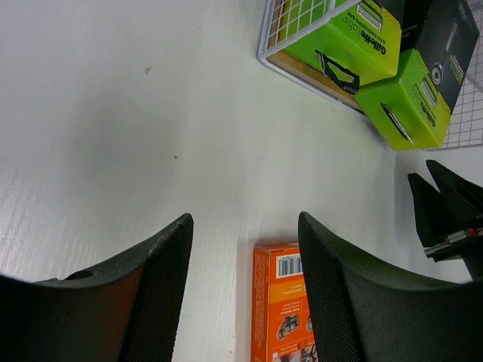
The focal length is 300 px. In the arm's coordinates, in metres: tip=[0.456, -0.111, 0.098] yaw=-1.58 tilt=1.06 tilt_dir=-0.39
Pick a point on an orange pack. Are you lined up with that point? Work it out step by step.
Orange pack: at (282, 335)
Where the gripper would land if lowered vertically: (180, 213)
Gap right in the image ≈ 0.081 m
Gap up in the image ≈ -0.101 m
Image right, in the arm's axes = (cos(yaw), sin(yaw)) = (cos(-1.58), sin(-1.58)) = (-0.009, -1.000)
Image up, in the arm's axes = (-sin(yaw), cos(yaw)) = (1.000, -0.009)
Move = gap right * image right + gap up * image up = 0.081 * (-0.009, -1.000) + (-0.101) * (1.000, -0.009) = (-0.102, -0.080) m
New position = tip + move = (0.456, -0.111) + (-0.102, -0.080) = (0.354, -0.191) m
Length of the move = sqrt((-0.102)^2 + (-0.080)^2) = 0.130 m
Lined up (within 0.02 m)? 0.130 >= 0.02, so no
